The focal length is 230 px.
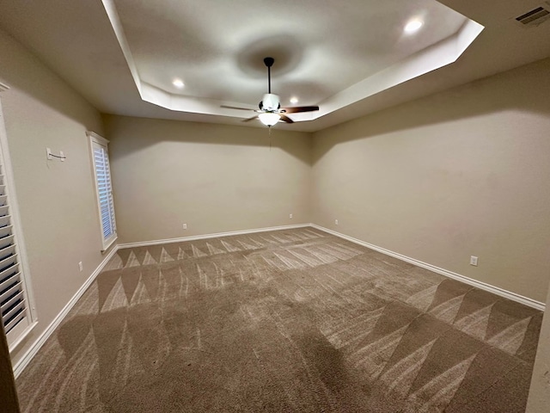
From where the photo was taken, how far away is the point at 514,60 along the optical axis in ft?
7.77

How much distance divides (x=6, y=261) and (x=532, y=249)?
4958 millimetres

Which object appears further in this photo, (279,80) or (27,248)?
(279,80)

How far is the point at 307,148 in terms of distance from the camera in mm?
6203

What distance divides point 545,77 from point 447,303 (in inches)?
103

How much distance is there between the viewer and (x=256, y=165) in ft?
18.5

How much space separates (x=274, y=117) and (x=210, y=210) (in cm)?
286

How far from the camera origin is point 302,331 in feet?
7.04

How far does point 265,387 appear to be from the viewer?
1.60 metres

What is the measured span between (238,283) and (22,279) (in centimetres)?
205

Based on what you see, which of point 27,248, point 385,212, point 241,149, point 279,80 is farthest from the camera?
point 241,149

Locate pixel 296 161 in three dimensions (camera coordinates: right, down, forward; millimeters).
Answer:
(571, -1223, 6113)

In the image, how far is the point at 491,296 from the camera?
274 cm

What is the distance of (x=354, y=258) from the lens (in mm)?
3951

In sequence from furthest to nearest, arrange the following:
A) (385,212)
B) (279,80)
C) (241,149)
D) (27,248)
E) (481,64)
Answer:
(241,149), (385,212), (279,80), (481,64), (27,248)

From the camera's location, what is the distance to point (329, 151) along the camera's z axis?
18.2ft

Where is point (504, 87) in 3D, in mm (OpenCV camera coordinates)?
(2663, -1384, 2623)

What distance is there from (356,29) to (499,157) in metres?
2.26

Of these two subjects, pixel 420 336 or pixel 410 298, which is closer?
pixel 420 336

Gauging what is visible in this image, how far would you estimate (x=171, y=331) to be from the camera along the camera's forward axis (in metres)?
2.16

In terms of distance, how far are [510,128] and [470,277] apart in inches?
74.9

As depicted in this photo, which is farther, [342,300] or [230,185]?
[230,185]

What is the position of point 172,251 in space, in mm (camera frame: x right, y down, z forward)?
(-1983, 871, 4355)
